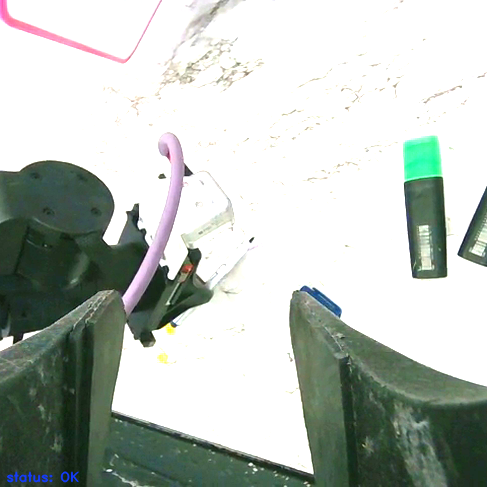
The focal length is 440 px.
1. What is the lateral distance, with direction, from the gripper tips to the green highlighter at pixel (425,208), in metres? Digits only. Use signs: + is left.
-0.154
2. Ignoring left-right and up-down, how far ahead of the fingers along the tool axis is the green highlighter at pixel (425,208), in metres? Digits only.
0.143
